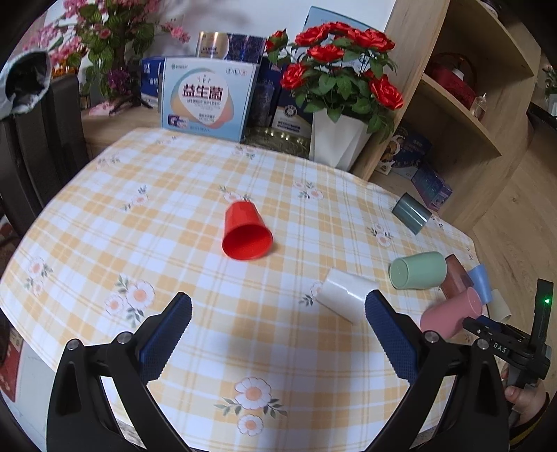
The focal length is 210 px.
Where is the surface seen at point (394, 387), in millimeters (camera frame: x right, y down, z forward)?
(163, 217, 203)

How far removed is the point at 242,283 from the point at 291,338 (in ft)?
0.31

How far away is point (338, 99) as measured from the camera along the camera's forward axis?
1.263 ft

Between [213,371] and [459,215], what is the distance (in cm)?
82.6

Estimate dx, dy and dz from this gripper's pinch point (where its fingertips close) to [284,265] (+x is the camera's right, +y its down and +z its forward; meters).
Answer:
(0.011, 0.015, 0.173)

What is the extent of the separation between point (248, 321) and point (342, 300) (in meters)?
0.12

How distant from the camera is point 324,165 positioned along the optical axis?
54.2cm

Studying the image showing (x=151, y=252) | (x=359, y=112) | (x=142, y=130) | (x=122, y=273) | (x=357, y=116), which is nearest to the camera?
(x=122, y=273)

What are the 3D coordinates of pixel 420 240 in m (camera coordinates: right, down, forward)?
(0.359, 0.025, 0.453)

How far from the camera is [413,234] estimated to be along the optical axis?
1.506 feet

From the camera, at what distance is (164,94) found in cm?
47.0

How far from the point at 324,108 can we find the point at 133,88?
783 mm

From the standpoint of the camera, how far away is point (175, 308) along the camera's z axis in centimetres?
9.0

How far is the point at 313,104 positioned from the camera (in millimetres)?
415

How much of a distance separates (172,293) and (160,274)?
3.1 centimetres

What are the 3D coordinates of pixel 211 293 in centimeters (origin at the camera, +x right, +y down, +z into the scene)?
(-8.1, 7.6, 24.5)

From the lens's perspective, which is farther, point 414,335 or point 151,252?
point 151,252

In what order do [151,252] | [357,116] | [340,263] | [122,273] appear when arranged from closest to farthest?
1. [122,273]
2. [151,252]
3. [340,263]
4. [357,116]

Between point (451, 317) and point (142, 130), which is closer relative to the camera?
point (451, 317)

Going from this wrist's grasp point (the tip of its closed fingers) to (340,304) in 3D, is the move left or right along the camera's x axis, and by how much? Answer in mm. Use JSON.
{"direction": "right", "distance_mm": 78}

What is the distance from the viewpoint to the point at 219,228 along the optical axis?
0.32 meters

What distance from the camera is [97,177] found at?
0.31 metres

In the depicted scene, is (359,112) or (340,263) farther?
(359,112)

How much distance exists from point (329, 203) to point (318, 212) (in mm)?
49

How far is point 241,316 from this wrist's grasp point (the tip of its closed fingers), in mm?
132

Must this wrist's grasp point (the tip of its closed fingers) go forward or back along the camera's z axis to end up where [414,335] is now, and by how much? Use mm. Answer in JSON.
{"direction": "back", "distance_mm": 64}

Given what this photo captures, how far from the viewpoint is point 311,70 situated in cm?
34.3
